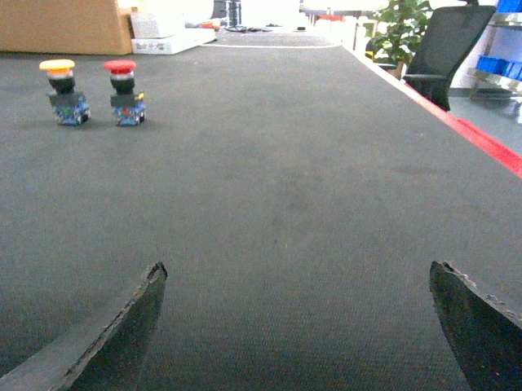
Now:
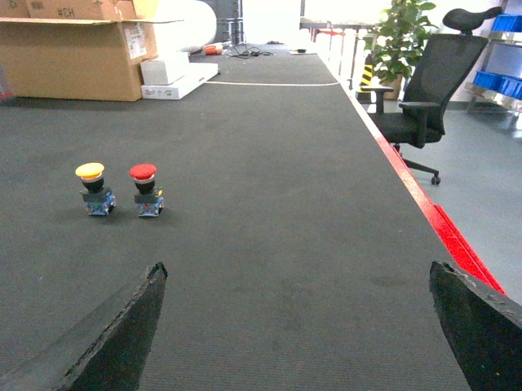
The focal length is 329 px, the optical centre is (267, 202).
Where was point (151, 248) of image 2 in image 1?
[127, 145]
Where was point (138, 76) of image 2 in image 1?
[128, 28]
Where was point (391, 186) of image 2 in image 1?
[406, 108]
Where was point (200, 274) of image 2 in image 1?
[184, 163]
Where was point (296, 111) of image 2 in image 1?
[297, 61]
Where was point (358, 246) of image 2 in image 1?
[374, 145]
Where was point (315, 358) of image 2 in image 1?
[329, 230]
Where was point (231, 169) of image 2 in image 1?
[225, 95]
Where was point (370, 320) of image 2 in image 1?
[397, 199]
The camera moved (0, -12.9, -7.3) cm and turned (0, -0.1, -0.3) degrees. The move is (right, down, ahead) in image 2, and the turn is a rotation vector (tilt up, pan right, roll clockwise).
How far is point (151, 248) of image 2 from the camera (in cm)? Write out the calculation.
Match in image 1: (127, 145)
Lens distortion: small
Without the rotation = (127, 145) rotated by (0, 0.1, 0.3) degrees = (128, 144)
Disparity in y = 144 − 248 = -104 px
Pixels from centre = 144 − 202 = -58 px
Depth = (focal length × move down − pixels from centre × move ahead) / disparity = (329 × (-12.9) − (-58) × (-7.3)) / (-104) = (-4244.1 − 423.4) / (-104) = -4667.5 / (-104) = 44.9 cm
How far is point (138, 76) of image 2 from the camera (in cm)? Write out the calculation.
Match in image 1: (128, 28)
Lens distortion: small
Without the rotation = (128, 28) rotated by (0, 0.1, 0.3) degrees = (130, 27)
Disparity in y = 27 − 76 = -49 px
Pixels from centre = 27 − 202 = -175 px
Depth = (focal length × move down − pixels from centre × move ahead) / disparity = (329 × (-12.9) − (-175) × (-7.3)) / (-49) = (-4244.1 − 1277.5) / (-49) = -5521.6 / (-49) = 112.7 cm
